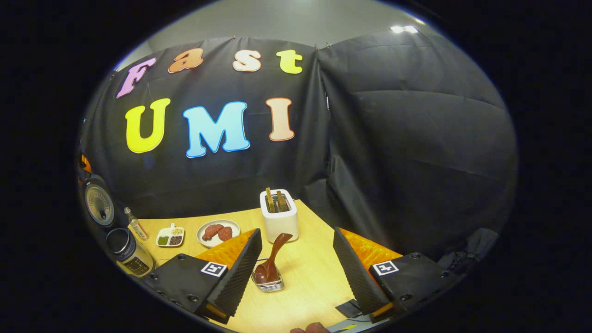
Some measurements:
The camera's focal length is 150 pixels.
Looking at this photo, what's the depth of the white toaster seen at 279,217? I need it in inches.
18.7 in
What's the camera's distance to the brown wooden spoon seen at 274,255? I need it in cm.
31.4 cm
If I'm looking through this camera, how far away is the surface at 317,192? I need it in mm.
1102 mm
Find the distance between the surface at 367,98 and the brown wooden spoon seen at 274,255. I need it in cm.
98.0 cm
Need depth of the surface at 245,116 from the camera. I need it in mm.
760 mm
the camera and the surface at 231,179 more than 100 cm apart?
no
